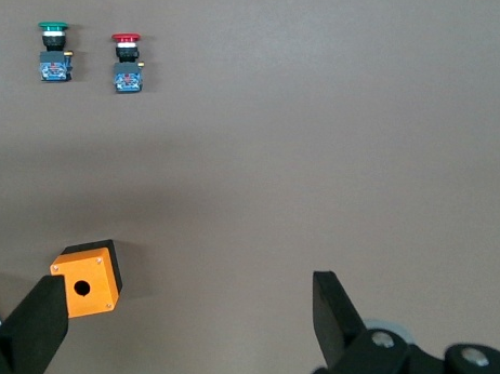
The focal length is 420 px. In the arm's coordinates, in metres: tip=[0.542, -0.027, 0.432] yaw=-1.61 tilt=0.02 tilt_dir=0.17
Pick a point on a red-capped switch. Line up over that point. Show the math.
Red-capped switch: at (127, 62)
Spot straight below the gripper: (208, 139)
Gap right in the picture ~ -0.107 m
Gap up in the picture ~ 0.110 m
Picture right, in the arm's axes = (cos(yaw), sin(yaw)) = (cos(-1.61), sin(-1.61)) = (-0.039, -0.999)
Picture up, in the arm's axes = (-sin(yaw), cos(yaw)) = (0.999, -0.039)
Move = gap right * picture right + gap up * picture up = -0.107 * (-0.039, -0.999) + 0.110 * (0.999, -0.039) = (0.114, 0.103) m
Target = tip + move = (0.542, -0.027) + (0.114, 0.103) = (0.656, 0.076) m
Length of the move = sqrt(0.114**2 + 0.103**2) = 0.154 m
Lined up before the move (within 0.02 m)? 0.154 >= 0.02, so no
